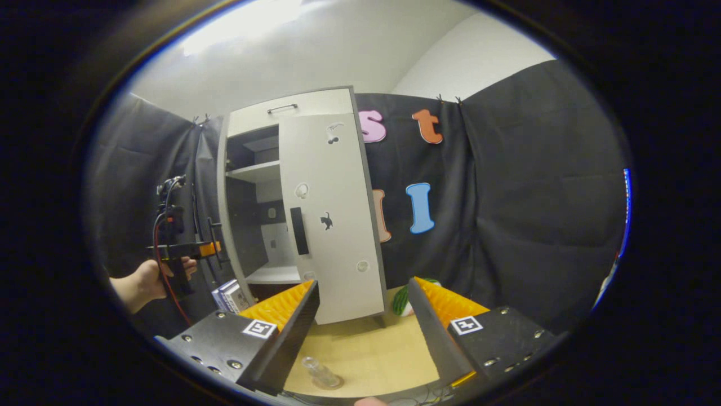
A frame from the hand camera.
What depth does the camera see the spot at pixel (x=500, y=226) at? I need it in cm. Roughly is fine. About 88 centimetres from the camera.
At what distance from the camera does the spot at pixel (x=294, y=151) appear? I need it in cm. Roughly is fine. 50 centimetres from the camera.
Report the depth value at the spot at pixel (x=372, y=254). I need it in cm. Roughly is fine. 58 centimetres.
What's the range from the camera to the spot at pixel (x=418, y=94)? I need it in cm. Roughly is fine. Its depth is about 159 centimetres.
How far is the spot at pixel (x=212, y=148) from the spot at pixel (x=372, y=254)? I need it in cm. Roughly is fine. Estimated: 110 centimetres.
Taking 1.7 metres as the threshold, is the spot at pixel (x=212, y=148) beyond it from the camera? no
